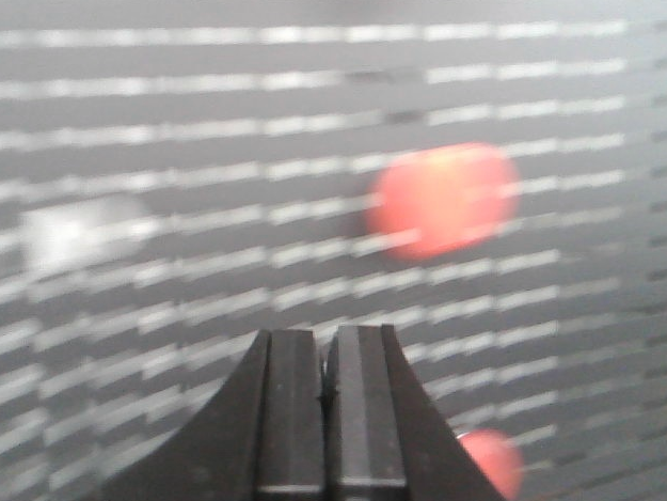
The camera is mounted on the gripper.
1. How far is the point at x=619, y=439 from where the picture was taken?
25.7 cm.
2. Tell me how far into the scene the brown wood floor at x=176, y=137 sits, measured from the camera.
Not visible.
3. I need to know if the point at x=518, y=422 is closer than 10 cm to the camera. (Y/N)
N.
